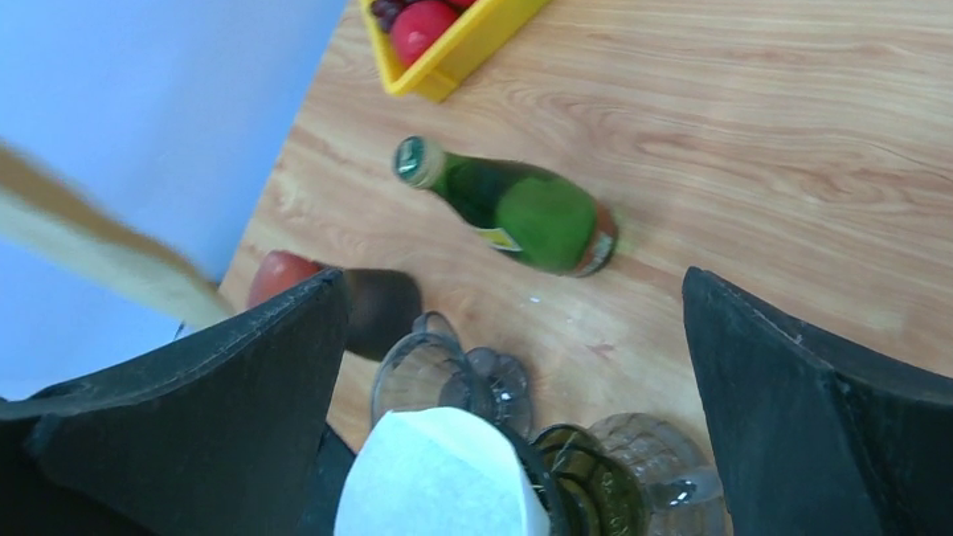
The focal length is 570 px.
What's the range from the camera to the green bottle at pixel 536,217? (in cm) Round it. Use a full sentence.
From the viewpoint of this photo, the green bottle at pixel 536,217 is 36 cm away.
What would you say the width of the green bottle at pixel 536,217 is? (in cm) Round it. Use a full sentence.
The real-world width of the green bottle at pixel 536,217 is close to 5 cm.
